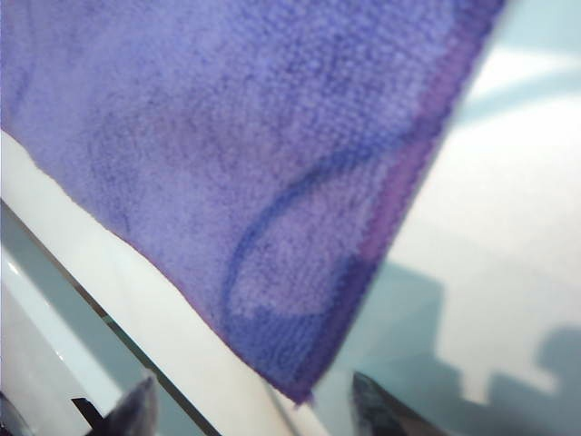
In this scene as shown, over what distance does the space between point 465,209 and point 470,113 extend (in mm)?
17

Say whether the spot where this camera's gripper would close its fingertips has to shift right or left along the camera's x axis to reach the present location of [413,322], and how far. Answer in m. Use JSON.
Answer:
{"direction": "right", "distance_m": 0.034}

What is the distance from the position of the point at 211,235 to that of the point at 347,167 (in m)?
0.055

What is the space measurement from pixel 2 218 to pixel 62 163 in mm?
238

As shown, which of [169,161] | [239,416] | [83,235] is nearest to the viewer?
[169,161]

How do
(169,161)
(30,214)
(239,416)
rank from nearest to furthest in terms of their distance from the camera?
(169,161) < (239,416) < (30,214)

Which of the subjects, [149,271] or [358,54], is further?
[149,271]

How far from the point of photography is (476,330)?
0.259 ft

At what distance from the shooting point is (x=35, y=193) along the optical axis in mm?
211

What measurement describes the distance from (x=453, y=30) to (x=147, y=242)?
0.383ft

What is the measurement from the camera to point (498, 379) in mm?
79

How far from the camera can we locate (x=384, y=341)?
3.70 inches

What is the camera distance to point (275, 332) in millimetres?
112

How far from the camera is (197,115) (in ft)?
0.332

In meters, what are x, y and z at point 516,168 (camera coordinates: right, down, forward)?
(0.035, -0.008, 0.066)

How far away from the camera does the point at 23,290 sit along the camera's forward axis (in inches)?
11.78

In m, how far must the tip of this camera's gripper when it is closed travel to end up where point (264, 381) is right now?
0.038

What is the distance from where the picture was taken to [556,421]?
0.243 feet

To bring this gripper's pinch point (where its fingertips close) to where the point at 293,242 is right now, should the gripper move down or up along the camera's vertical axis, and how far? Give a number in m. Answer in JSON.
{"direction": "up", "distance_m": 0.031}

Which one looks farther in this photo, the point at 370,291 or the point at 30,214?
the point at 30,214

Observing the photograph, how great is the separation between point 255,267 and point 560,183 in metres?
0.073

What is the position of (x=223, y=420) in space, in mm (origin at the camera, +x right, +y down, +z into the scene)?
(-27, 76, 155)

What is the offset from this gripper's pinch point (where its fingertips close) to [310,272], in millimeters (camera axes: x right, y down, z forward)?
(12, -23, 5)

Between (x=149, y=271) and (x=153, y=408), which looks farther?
(x=149, y=271)

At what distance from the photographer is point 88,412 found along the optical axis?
0.268 m

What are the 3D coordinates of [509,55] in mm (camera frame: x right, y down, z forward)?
(32, -24, 62)
